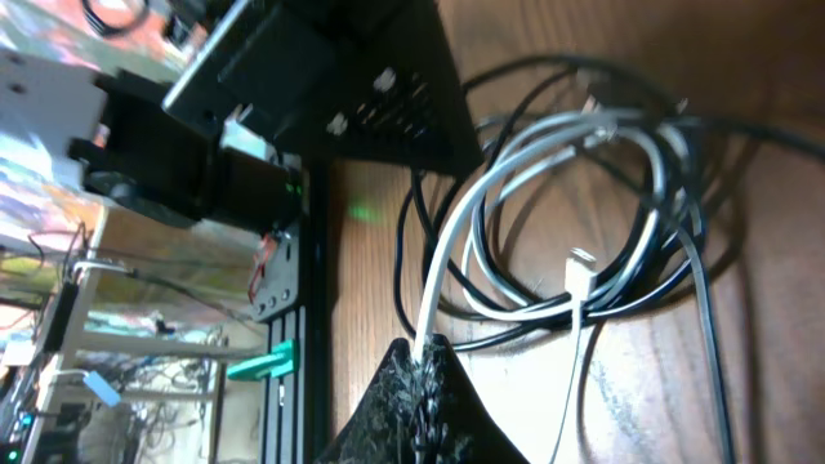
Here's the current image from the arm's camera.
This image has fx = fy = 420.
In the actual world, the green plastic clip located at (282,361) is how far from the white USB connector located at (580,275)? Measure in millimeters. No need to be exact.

220 millimeters

